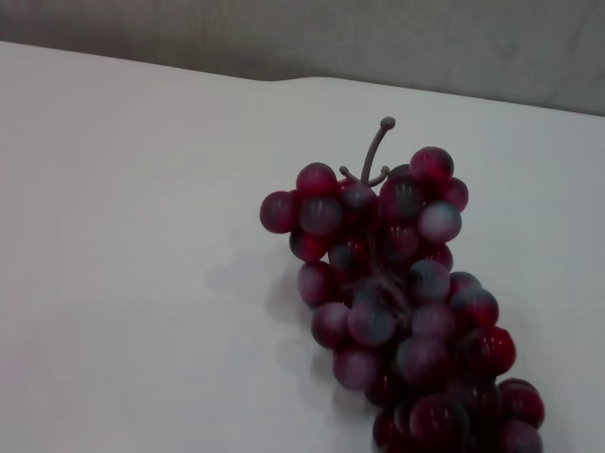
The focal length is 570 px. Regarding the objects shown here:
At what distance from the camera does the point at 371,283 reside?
0.24m

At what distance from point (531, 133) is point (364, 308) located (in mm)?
267

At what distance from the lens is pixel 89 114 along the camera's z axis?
399 millimetres

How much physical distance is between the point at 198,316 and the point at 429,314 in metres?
0.11

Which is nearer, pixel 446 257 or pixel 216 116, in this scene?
pixel 446 257

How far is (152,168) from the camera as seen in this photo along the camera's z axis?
1.165ft

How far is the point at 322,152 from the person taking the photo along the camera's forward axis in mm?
384

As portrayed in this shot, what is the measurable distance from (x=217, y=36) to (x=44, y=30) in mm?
161

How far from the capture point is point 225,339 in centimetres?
25.7

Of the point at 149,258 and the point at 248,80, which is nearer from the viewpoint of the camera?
the point at 149,258

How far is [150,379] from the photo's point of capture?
0.24 metres

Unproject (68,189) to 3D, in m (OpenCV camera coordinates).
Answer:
(-0.139, -0.022, 0.333)

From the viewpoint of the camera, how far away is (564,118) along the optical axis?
442 mm

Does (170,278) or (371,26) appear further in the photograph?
(371,26)

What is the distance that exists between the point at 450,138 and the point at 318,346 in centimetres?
21.6

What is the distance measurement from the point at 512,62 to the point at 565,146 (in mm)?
77

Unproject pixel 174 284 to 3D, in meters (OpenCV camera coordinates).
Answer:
(-0.066, 0.028, 0.281)

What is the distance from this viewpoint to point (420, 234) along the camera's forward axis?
235mm

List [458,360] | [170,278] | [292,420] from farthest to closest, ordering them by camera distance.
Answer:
1. [170,278]
2. [292,420]
3. [458,360]

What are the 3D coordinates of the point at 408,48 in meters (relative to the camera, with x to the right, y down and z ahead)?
(0.077, -0.139, 0.446)

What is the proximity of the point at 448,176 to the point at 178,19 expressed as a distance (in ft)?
1.06

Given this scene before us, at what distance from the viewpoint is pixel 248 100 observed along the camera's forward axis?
432 mm

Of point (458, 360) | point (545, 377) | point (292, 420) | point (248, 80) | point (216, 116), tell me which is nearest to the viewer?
point (458, 360)
